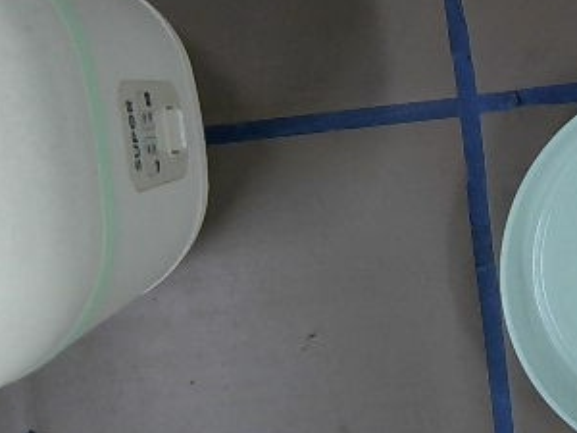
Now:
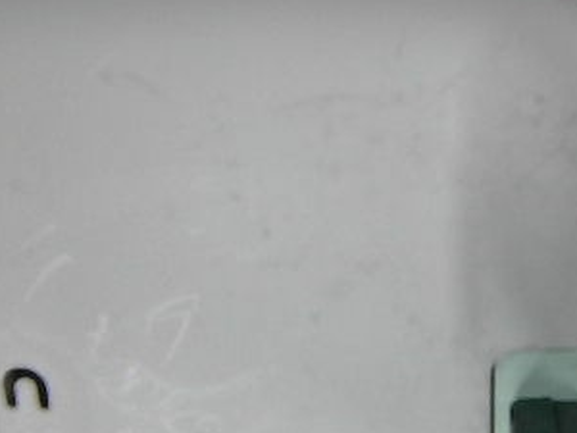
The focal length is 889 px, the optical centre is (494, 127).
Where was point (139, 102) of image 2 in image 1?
out of view
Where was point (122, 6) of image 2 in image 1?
out of view
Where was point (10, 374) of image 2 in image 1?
out of view
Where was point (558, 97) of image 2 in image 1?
out of view
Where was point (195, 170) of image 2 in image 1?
out of view
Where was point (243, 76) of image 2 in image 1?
out of view
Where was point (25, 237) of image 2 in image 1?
out of view
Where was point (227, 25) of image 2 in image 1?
out of view
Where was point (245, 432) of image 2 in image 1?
out of view
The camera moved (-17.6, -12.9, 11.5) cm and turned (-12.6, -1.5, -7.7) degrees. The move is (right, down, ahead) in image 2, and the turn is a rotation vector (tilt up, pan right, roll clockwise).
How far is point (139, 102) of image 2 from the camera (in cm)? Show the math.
In image 1: out of view, so can't triangulate
Depth ≈ 14.1 cm
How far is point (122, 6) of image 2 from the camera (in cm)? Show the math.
In image 1: out of view, so can't triangulate
Depth ≈ 14.6 cm
